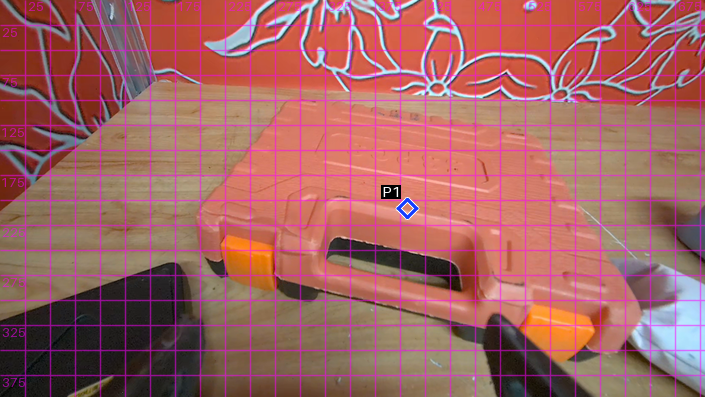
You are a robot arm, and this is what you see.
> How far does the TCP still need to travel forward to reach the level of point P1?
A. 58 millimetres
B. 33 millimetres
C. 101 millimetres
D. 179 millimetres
C. 101 millimetres
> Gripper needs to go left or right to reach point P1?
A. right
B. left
A. right
